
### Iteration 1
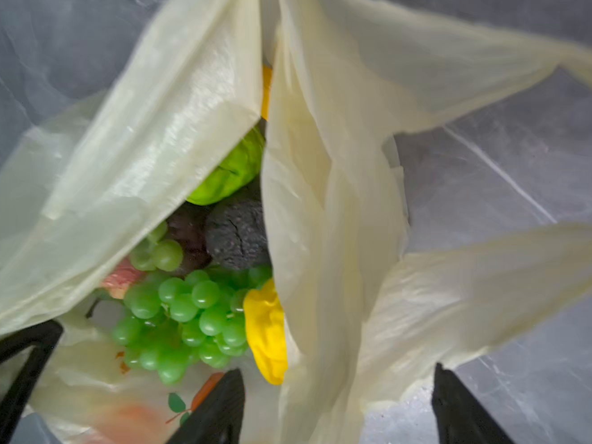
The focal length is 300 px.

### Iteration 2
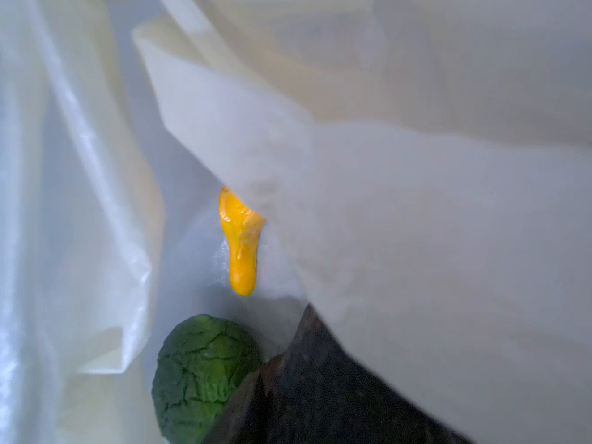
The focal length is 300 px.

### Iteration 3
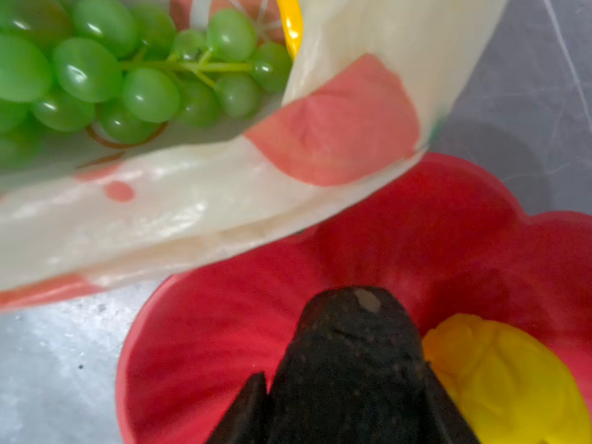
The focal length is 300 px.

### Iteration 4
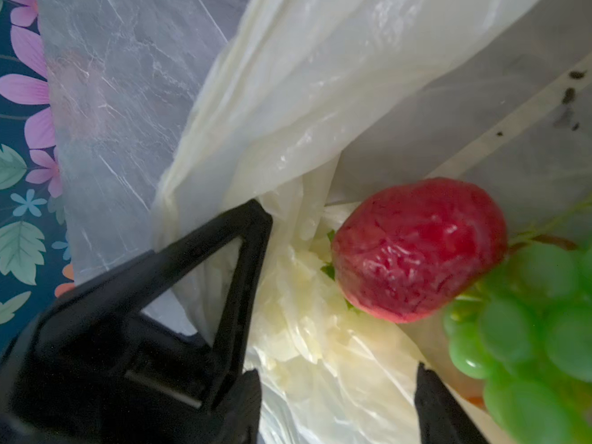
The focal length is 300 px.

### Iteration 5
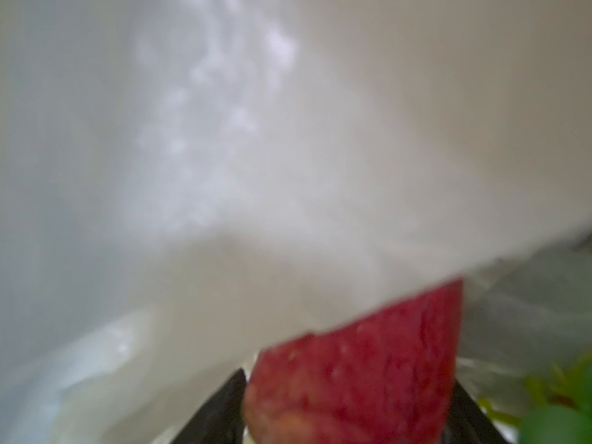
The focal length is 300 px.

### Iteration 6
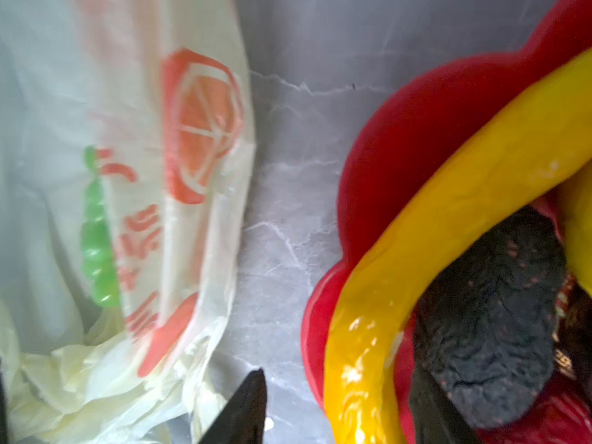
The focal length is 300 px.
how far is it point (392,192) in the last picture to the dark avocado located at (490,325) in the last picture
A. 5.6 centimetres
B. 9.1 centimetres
A

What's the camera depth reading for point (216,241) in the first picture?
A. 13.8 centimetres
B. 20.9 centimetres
B

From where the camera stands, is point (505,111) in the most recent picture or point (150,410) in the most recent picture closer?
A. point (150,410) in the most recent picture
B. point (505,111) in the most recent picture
B

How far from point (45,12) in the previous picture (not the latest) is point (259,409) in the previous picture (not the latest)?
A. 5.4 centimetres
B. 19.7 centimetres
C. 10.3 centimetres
B

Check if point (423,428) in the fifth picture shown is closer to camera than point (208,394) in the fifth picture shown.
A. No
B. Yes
B

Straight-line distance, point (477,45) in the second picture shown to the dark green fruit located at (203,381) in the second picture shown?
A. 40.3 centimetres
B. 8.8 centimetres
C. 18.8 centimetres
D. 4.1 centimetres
C

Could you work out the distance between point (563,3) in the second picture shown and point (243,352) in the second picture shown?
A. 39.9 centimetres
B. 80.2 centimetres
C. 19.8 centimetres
C

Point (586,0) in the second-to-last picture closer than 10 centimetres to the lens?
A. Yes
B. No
A

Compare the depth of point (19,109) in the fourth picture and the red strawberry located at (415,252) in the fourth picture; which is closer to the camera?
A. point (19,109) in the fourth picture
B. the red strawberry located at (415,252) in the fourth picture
B

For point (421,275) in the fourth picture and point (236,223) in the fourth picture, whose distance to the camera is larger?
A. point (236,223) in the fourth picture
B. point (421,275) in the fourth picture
A

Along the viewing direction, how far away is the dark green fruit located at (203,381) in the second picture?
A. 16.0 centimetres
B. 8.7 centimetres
A

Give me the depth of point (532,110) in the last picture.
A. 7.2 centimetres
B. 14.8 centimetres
A

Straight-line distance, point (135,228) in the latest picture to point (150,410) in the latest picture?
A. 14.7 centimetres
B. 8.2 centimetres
A

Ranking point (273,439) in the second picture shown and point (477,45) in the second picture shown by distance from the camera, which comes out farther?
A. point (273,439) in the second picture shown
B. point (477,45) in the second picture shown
B

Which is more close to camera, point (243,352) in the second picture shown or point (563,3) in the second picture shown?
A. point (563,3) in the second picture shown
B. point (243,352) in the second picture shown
A

